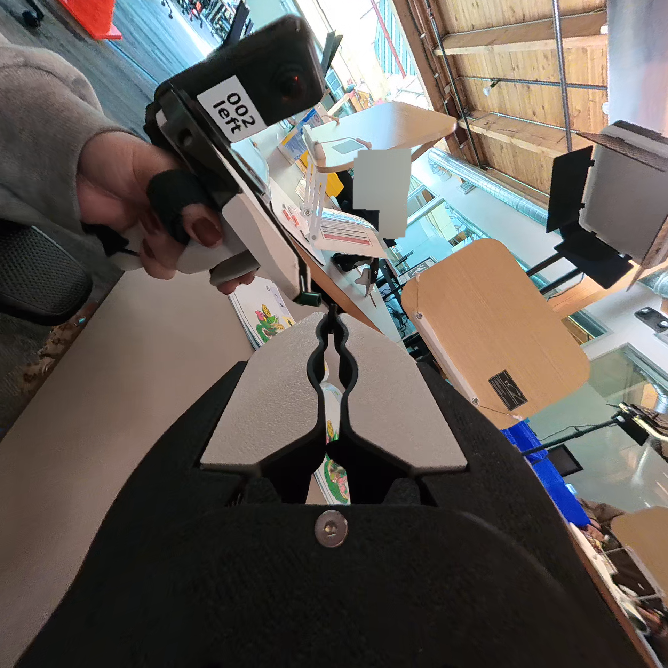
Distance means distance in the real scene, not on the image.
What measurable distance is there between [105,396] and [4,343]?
872mm

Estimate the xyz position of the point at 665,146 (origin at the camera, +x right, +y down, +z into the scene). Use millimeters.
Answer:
(567, -321, 479)

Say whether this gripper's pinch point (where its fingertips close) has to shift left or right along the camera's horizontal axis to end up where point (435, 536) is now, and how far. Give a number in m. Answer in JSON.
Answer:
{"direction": "right", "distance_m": 0.018}

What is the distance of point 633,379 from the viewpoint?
124.29 inches

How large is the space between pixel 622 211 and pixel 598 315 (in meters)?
3.900

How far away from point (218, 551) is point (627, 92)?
2.769 m

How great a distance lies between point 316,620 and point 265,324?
1.193ft

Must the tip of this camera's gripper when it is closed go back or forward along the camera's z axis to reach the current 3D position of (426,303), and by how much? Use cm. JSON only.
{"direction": "forward", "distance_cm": 42.5}

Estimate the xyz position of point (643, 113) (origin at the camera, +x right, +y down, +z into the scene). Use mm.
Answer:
(1915, -1364, 1734)

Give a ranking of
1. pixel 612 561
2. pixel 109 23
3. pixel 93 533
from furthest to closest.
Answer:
pixel 109 23 > pixel 612 561 > pixel 93 533

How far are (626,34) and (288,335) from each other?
8.331 feet

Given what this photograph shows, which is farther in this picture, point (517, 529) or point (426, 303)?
point (426, 303)

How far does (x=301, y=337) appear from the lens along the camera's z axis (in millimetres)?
107

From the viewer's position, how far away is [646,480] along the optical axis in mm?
2660

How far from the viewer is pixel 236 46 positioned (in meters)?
0.169

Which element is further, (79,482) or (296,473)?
(79,482)

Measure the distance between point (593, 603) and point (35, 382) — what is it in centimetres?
25.9

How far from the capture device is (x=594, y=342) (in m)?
3.381

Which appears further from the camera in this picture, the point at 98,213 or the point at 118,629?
the point at 98,213

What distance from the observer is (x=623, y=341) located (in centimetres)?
322.6

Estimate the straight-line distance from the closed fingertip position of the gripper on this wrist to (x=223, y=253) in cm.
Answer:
7.1

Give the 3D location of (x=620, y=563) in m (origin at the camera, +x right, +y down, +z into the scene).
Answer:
(1.237, 0.989, 1.210)

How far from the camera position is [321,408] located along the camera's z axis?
0.257ft

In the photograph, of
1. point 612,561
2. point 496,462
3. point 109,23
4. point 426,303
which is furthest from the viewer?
point 109,23

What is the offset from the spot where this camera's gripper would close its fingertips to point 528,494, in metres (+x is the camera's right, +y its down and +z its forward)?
(0.041, 0.042, -0.086)

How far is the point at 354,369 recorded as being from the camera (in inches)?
3.66

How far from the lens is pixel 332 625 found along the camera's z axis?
1.56 inches
